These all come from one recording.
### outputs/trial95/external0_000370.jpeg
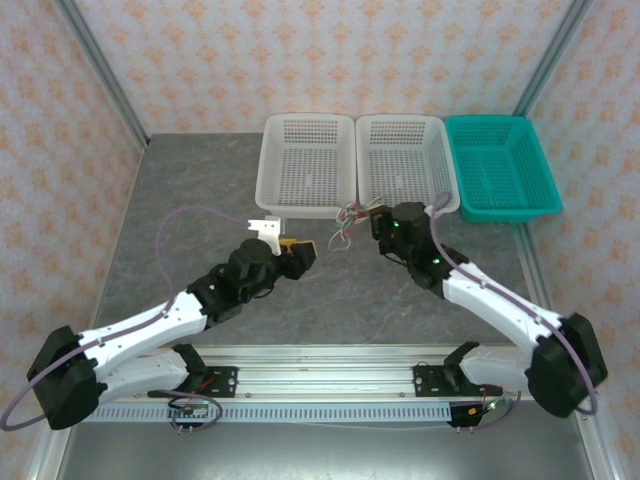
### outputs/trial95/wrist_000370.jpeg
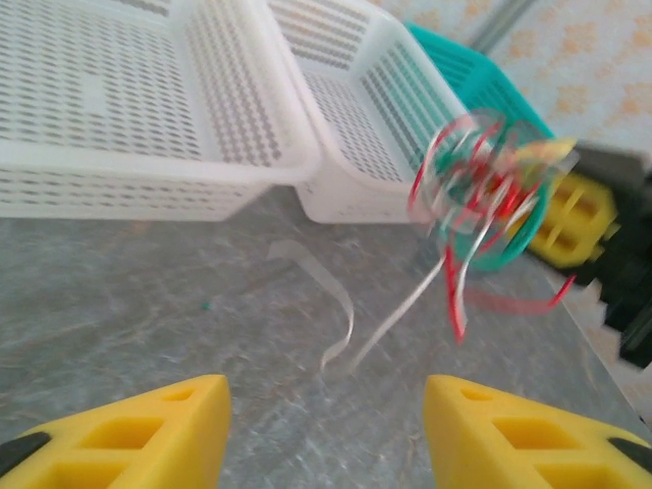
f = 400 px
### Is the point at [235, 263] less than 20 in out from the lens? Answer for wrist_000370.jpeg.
Yes.

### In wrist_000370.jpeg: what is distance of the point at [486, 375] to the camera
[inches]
Approximately 16.3 in.

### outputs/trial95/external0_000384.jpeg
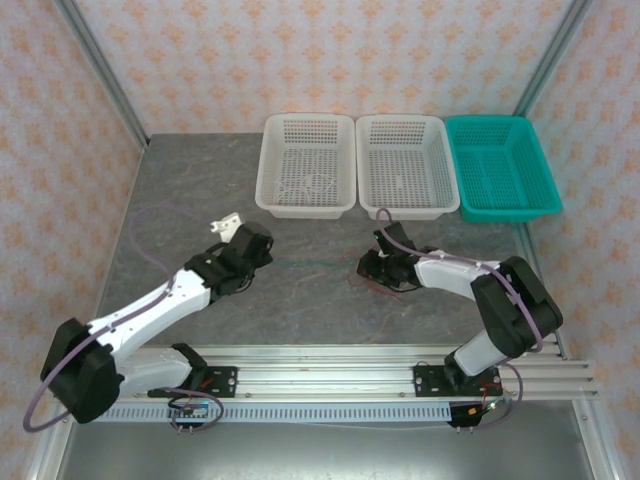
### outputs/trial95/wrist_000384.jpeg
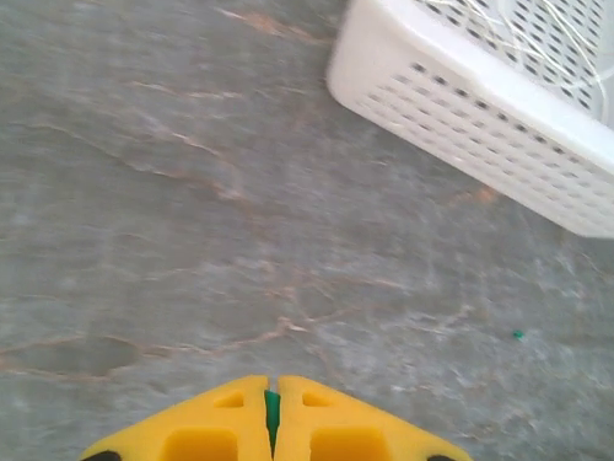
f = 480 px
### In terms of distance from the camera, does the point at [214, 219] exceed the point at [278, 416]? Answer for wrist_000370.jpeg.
Yes.

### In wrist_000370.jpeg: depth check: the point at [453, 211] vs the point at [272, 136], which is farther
The point at [272, 136].

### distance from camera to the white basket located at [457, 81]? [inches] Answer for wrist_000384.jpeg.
Approximately 7.0 in.

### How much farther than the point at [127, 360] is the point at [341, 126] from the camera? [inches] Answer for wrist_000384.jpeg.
Approximately 2.8 in.

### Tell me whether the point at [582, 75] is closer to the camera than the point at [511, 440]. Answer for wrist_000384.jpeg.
No.

